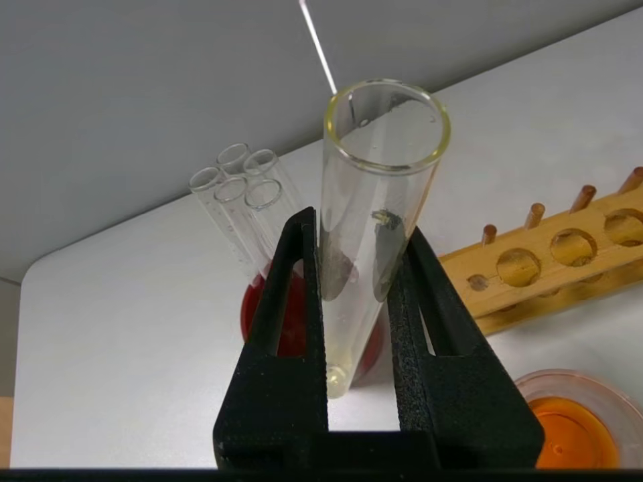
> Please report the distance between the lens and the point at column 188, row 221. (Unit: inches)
17.1 in
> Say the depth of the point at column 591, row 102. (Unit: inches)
14.3 in
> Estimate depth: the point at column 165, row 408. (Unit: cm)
36.0 cm
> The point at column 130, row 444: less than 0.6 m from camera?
Yes
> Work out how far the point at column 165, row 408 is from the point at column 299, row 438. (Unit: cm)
33.8 cm
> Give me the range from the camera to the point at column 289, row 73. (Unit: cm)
35.6 cm
